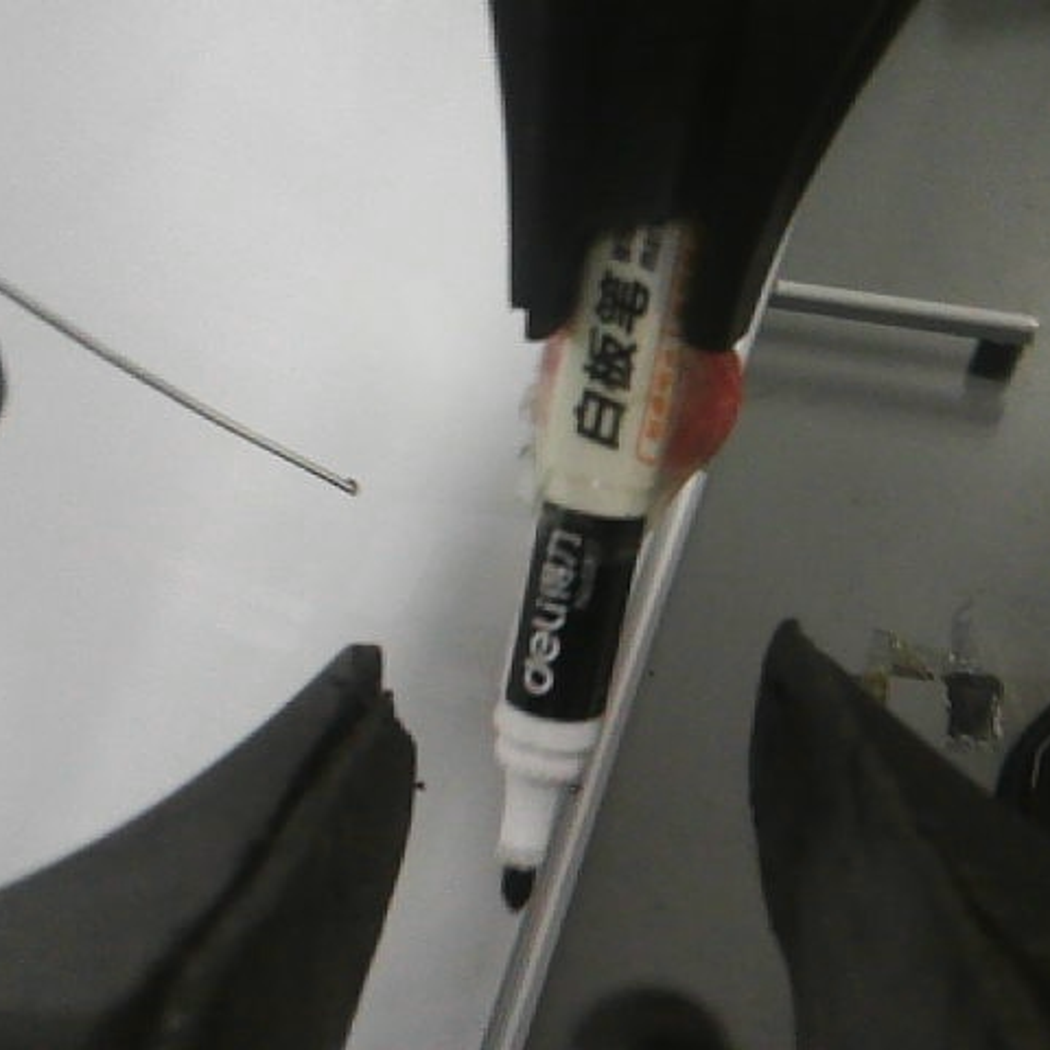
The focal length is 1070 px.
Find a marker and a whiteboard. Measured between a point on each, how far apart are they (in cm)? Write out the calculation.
Marker: pixel (611, 383), depth ≈ 12.9 cm
Whiteboard: pixel (257, 191), depth ≈ 33.1 cm
Offset in the image plane ≈ 12.9 cm
Depth offset = 33.1 - 12.9 = 20.2 cm
Total distance = √(offset in the image plane² + depth offset²) = √(12.9² + 20.2²) = 24.0 cm
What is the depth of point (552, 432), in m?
0.134
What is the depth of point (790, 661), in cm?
11.5
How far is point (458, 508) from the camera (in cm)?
37.2
